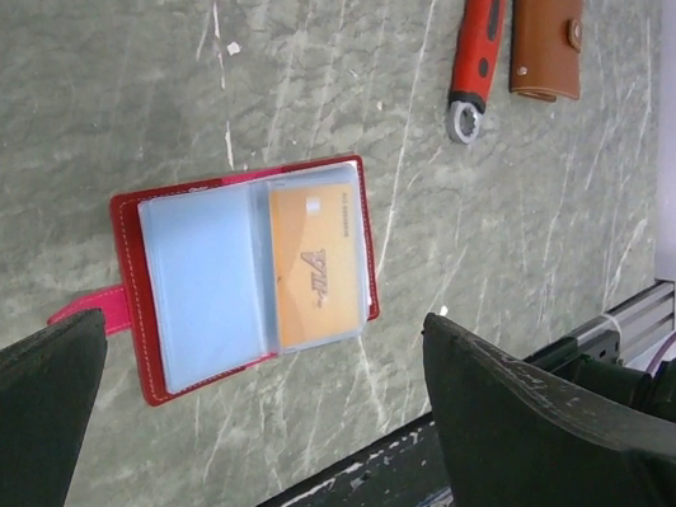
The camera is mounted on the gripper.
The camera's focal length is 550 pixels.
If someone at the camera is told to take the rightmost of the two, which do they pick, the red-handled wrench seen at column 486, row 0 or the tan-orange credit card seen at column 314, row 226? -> the red-handled wrench
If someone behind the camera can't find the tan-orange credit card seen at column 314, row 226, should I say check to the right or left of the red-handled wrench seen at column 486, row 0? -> left
